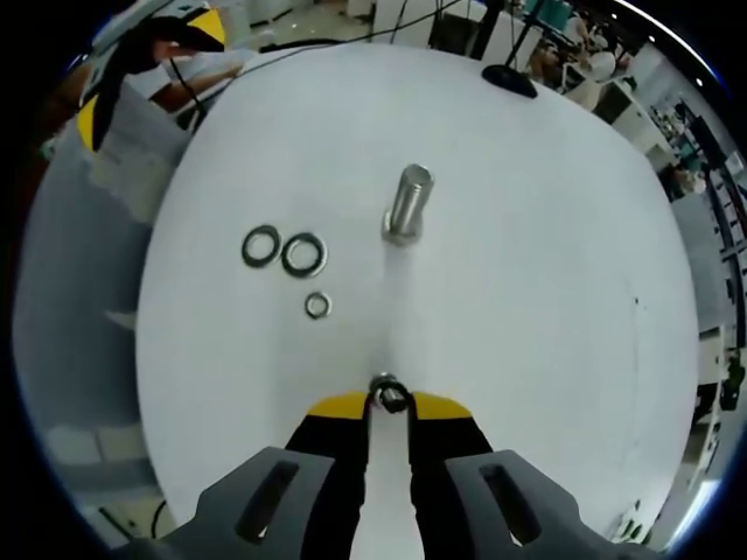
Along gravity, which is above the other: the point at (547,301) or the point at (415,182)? point at (415,182)
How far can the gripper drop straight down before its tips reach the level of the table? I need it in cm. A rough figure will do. 3
